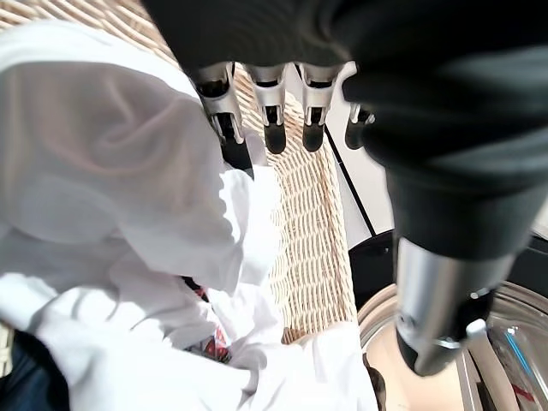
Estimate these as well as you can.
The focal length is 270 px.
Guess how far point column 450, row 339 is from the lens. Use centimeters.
8.2cm.
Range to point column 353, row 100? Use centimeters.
6.7cm.
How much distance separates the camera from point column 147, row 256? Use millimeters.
154mm.
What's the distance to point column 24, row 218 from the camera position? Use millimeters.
143mm.
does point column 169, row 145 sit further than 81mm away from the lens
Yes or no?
Yes.
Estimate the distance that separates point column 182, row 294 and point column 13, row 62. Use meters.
0.155m.
